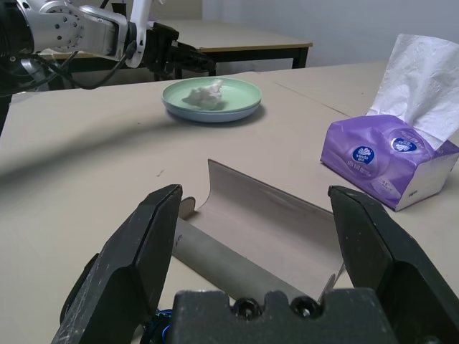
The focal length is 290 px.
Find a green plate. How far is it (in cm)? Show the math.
Location: (241, 96)
Opposite edges: (163, 91), (260, 98)
Size in pixels = sqrt((260 - 163)^2 + (98 - 91)^2) = 97 px
True size ≈ 18.8 cm
Distance from the camera = focal length * true size / size in pixels = 290 * 18.8 / 97 = 56.2 cm
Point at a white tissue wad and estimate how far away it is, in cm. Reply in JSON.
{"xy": [418, 92], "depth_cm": 32.1}
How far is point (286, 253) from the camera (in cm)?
25.8
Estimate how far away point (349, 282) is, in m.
0.235
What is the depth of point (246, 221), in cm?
29.1
